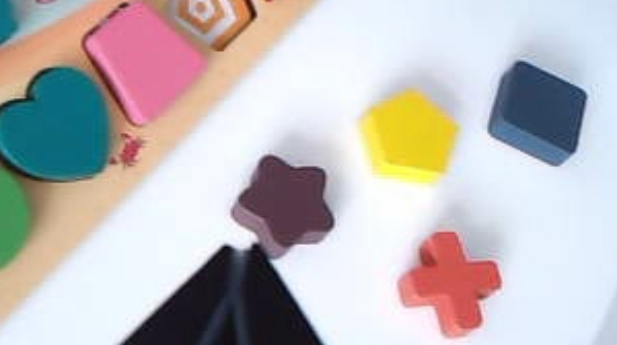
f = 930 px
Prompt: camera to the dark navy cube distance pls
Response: About 0.364 m

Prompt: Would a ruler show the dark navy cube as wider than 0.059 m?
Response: No

